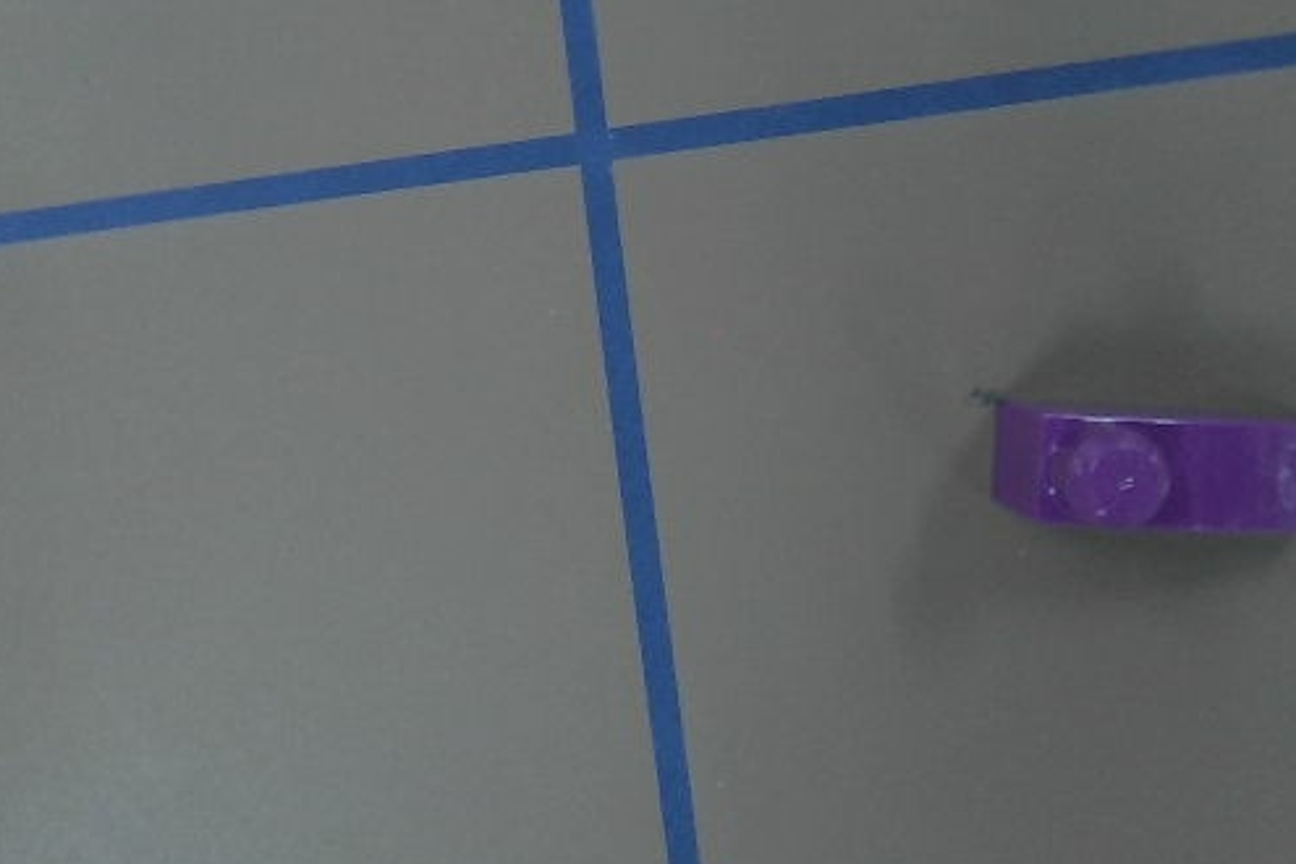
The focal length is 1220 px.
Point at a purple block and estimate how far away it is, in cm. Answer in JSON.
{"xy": [1090, 467], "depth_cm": 31.5}
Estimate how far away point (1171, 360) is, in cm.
36.7
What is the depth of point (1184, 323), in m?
0.366
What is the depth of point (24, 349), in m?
0.390
